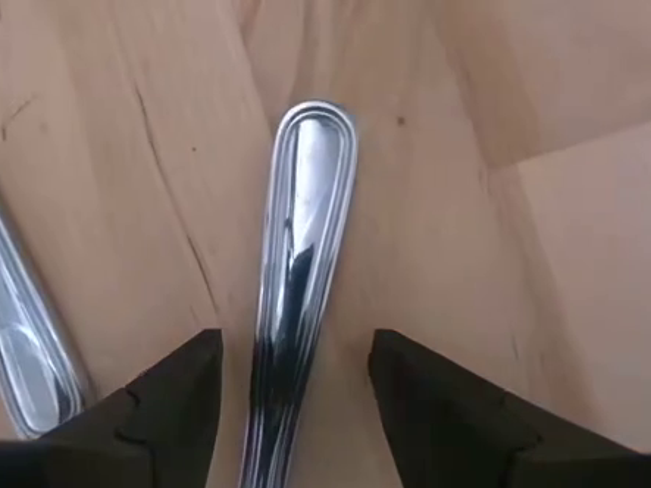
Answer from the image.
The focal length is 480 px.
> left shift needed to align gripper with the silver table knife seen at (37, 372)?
Yep
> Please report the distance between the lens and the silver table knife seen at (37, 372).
11.4cm
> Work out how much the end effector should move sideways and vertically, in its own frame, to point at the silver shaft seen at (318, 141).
0.3cm right, 4.4cm up
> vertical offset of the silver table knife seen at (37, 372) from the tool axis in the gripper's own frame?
0.8cm down
